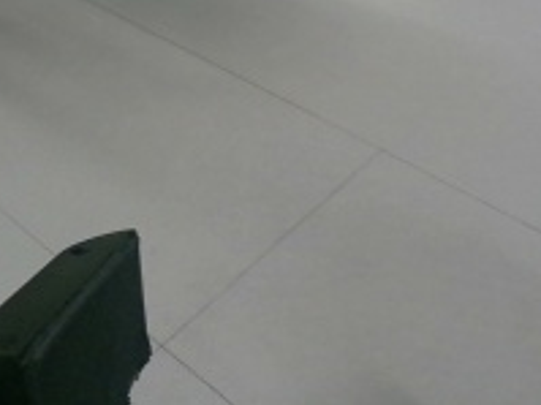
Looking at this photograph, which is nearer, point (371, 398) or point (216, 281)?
point (371, 398)

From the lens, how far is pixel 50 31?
248 mm

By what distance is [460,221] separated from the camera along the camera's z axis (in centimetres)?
16.7

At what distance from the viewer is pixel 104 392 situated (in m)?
0.085

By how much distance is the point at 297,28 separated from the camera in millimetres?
242

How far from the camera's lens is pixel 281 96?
0.212m

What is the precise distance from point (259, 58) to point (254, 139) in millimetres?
46

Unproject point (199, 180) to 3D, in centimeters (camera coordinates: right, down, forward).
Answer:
(-2.1, -0.7, 18.4)

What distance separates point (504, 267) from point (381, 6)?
0.139 m

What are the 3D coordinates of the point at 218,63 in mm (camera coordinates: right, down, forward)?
(-19, -52, 227)

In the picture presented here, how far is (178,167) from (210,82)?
0.044 m

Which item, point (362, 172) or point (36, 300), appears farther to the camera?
point (362, 172)

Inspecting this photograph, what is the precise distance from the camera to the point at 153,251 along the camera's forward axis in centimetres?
16.6

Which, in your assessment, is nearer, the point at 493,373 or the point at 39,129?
the point at 493,373

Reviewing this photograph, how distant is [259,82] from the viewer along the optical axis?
0.217 metres

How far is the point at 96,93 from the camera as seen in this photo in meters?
0.217

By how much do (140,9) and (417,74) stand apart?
0.120 meters

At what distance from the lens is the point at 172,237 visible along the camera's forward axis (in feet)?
0.554

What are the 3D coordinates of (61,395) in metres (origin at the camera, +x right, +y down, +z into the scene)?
(-0.025, 0.023, 0.072)

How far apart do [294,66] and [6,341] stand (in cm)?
17.3

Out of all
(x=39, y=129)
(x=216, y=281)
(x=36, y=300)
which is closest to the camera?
(x=36, y=300)

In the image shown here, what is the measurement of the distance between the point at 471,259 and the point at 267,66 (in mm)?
109

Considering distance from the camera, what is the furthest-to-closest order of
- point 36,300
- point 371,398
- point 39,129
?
point 39,129 → point 371,398 → point 36,300
